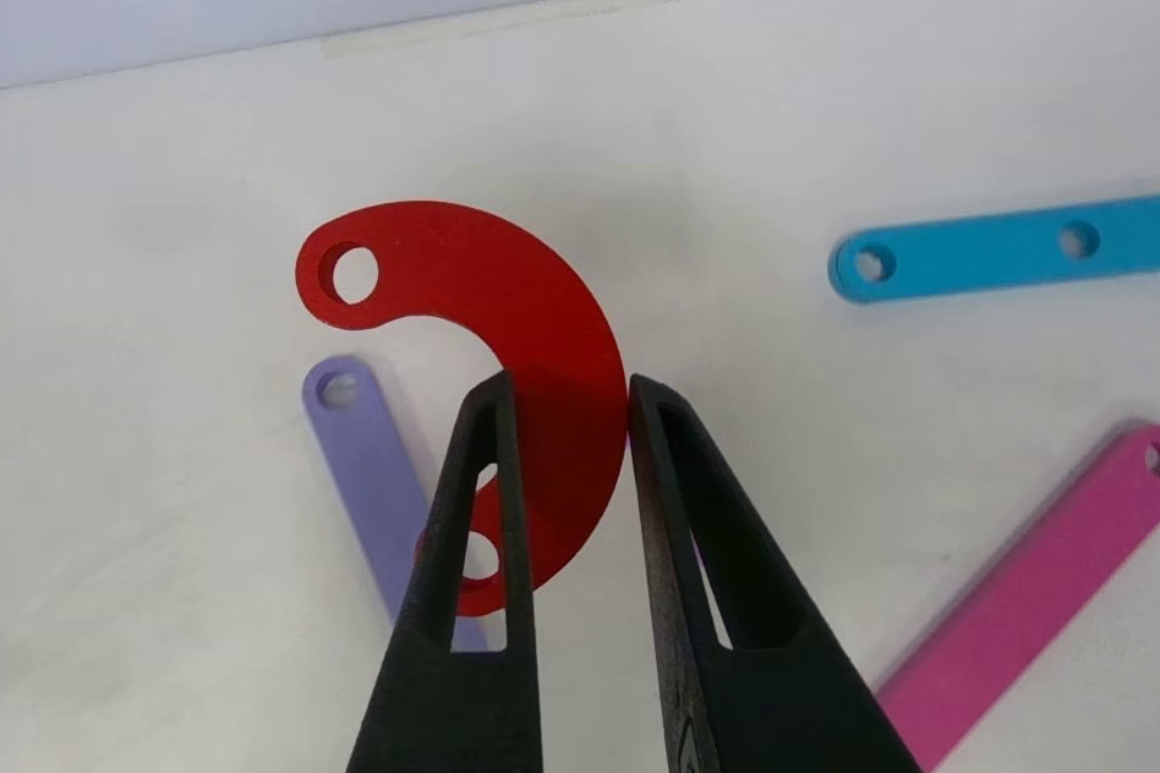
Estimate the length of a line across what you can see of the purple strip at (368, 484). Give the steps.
Actual size ≈ 1.9 cm
Edge pixels: (341, 496), (413, 466)
Apparent size = √((413 − 341)² + (496 − 466)²) = 78 px
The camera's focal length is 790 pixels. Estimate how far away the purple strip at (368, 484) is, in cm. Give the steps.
Distance = focal length × actual size ÷ apparent size = 790 × 1.9 ÷ 78 = 19.2 cm
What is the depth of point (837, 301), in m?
0.202
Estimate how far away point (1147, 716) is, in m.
0.184
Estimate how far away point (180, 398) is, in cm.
20.4
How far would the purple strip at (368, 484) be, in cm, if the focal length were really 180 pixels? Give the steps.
Distance = focal length × actual size ÷ apparent size = 180 × 1.9 ÷ 78 = 4.4 cm
